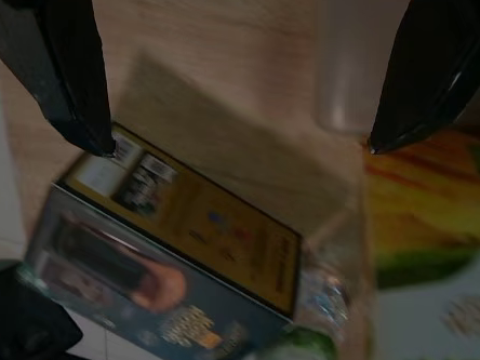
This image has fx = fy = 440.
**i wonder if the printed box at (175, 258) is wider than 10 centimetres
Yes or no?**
yes

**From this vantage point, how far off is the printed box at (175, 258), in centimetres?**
Its depth is about 22.1 centimetres.

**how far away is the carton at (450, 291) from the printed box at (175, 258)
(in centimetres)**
About 12.4 centimetres, straight-line.

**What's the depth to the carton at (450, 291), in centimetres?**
Looks like 14.0 centimetres.

